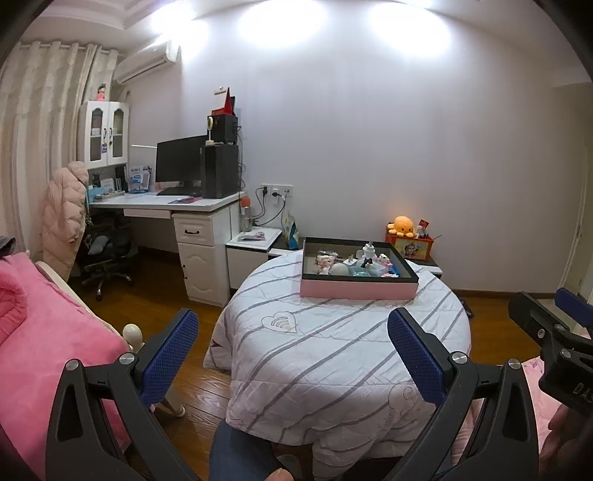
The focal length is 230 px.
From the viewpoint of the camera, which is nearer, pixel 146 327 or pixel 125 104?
pixel 146 327

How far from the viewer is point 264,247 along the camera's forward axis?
1.460m

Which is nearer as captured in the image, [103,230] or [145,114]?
[103,230]

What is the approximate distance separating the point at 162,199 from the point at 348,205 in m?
1.369

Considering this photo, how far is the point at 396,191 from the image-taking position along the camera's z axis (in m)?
1.505

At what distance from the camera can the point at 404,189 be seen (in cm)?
148.6

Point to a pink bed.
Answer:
[41,333]

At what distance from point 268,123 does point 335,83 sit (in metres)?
0.581

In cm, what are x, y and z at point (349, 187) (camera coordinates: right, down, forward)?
(42.0, -40.8, 157.2)

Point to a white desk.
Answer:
(167,204)

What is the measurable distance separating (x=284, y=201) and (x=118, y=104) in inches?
82.31

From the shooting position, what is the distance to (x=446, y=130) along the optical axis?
1252mm

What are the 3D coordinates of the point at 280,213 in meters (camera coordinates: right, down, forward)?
(-0.080, -0.229, 1.734)

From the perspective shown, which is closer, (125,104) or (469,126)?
(469,126)

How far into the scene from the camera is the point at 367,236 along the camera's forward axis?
1.657 m

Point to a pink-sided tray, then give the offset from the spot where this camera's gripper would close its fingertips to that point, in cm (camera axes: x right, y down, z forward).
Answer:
(358, 289), offset (15.0, 6.6, 35.5)

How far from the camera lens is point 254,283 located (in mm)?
540

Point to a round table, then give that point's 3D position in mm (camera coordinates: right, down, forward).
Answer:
[334, 344], at (74, 174, 361)

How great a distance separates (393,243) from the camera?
1424mm

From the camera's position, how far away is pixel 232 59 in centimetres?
137.3

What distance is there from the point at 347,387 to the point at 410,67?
6.331ft
